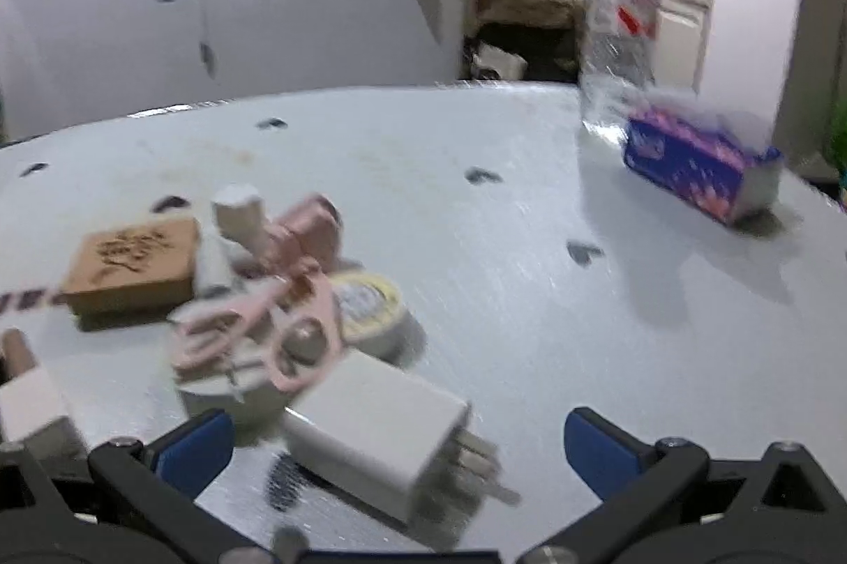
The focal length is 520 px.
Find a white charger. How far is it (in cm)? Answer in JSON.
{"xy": [375, 431], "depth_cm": 16.1}
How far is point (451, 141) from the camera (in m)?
0.440
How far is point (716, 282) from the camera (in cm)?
27.8
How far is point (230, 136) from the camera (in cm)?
45.3
